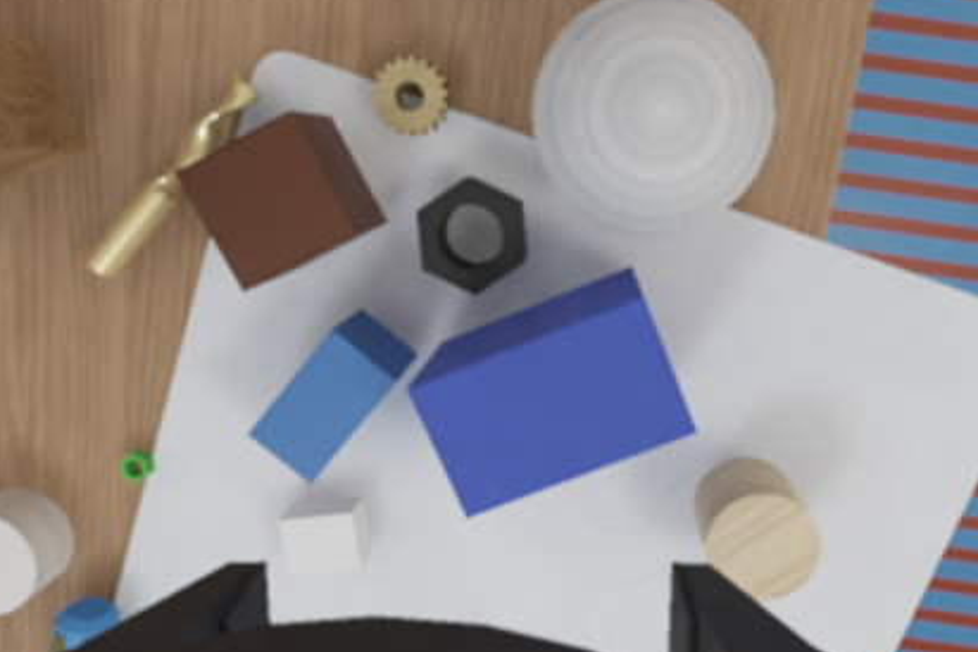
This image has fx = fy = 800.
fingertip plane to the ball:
9 cm.
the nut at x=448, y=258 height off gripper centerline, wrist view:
3 cm up.
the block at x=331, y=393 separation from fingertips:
14 cm.
